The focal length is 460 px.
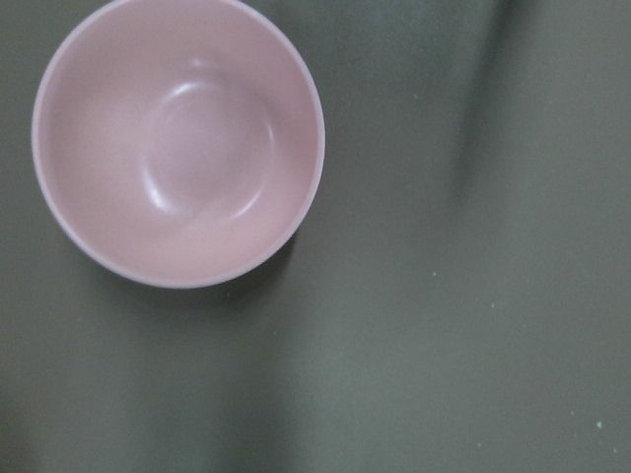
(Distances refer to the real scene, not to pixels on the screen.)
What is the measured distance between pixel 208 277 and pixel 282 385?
3.35 inches

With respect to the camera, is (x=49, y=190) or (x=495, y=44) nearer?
(x=49, y=190)

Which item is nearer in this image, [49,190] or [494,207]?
[49,190]

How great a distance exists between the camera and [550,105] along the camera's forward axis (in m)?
0.255

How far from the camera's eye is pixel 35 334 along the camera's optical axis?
0.266 m

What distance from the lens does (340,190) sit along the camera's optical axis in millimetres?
259

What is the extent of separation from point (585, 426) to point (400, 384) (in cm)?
11.3

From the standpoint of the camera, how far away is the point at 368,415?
269mm

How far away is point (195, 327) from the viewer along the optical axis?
0.266m

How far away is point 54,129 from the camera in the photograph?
21.4 cm

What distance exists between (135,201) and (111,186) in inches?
0.55

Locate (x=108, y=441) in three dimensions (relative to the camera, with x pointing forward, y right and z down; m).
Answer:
(0.271, -0.124, 0.123)

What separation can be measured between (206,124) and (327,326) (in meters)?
0.134

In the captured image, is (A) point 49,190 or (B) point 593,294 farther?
(B) point 593,294

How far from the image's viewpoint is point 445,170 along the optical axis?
258mm

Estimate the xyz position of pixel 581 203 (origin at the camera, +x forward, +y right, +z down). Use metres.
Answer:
(0.259, 0.151, -0.018)

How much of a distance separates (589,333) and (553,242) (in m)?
0.058

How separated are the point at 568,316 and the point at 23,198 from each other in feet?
1.055

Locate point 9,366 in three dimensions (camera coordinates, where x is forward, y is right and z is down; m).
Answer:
(0.268, -0.181, 0.077)

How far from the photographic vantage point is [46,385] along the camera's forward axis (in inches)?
10.56

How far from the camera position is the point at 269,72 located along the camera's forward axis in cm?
22.9
